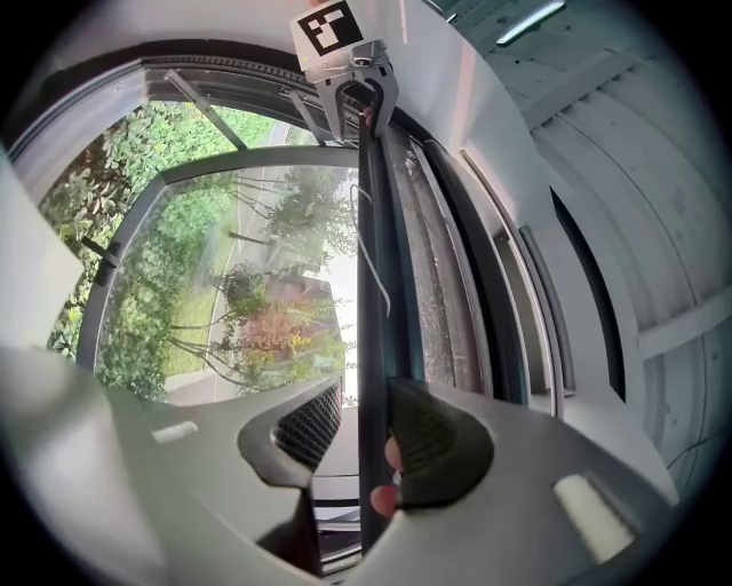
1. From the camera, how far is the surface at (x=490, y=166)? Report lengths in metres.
about 0.398 metres
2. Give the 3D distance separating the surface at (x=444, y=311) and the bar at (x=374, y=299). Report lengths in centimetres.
about 10.1 centimetres
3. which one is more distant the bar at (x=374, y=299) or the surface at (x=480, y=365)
the surface at (x=480, y=365)
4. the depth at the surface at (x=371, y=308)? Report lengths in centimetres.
about 11.9 centimetres
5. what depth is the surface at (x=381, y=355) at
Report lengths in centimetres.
about 11.0 centimetres
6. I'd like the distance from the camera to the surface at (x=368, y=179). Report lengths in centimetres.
about 15.4 centimetres
